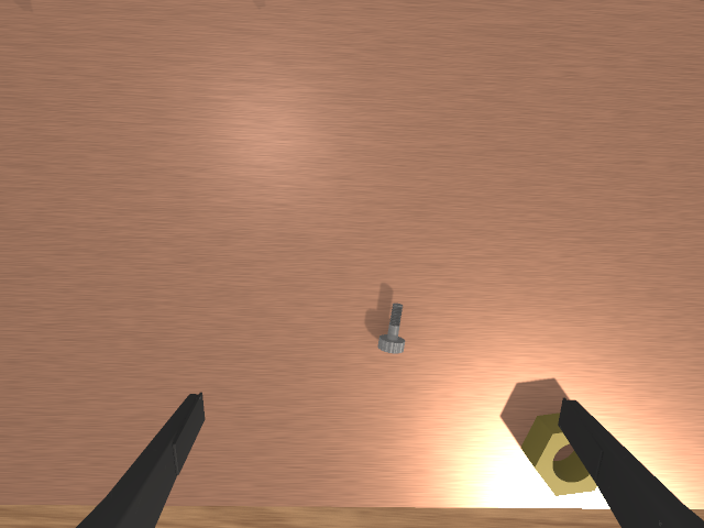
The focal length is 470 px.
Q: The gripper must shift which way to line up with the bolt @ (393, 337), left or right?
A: Right
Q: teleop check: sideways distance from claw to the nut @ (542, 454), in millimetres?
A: 97 mm to the right
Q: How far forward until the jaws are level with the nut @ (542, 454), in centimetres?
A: 9.8 cm
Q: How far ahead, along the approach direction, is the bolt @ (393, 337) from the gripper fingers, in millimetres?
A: 115 mm
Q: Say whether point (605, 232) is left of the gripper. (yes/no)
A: No
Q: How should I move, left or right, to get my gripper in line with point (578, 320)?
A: Right
